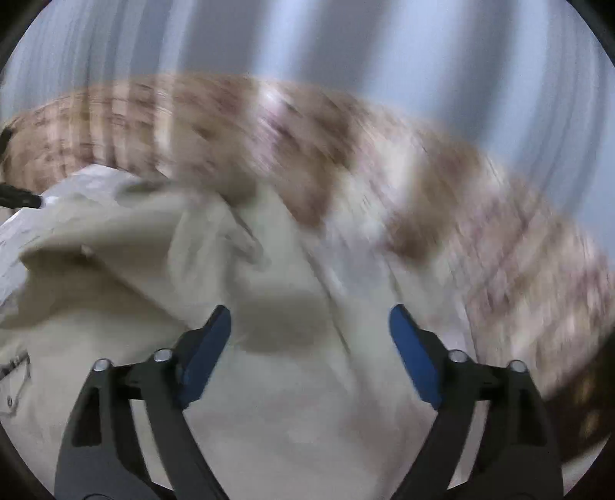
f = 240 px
Depth order question: does pixel (160, 204) come after pixel (373, 365) going away from the camera?
A: Yes
B: No
A: Yes
Tell me if pixel (227, 84) is beyond 96 cm from the camera.
A: Yes
B: No
B: No
Pixel (270, 281) vs pixel (254, 429): is the first one farther from the camera?
A: Yes
B: No
A: Yes
Along the viewing direction, how far away is pixel (439, 291)?
A: 59.4 cm
B: 93.9 cm
C: 37.6 cm
D: 148.6 cm
C: 37.6 cm
I'd like the distance from the camera to pixel (455, 115).
A: 29.6 cm
B: 15.8 cm
A: 29.6 cm
